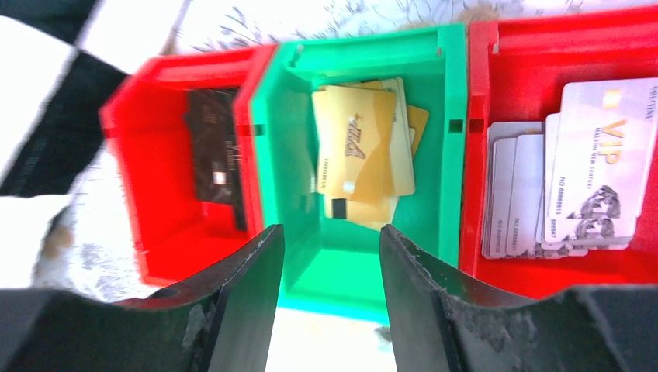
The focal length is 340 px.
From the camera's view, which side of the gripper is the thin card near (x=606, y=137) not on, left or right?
Left.

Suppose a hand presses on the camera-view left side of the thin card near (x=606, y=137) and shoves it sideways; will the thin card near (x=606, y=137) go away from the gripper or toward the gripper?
Away from the gripper.

